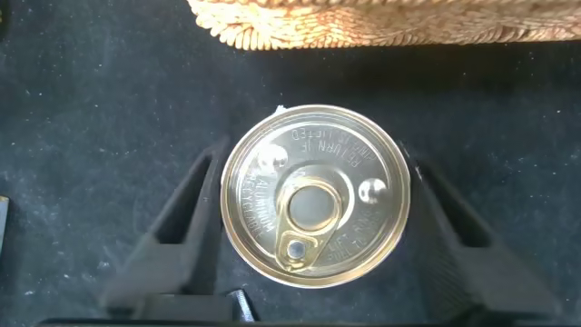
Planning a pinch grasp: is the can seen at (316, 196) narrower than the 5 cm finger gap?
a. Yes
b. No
b
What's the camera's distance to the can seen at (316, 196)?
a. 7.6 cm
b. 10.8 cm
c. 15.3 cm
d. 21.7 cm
b
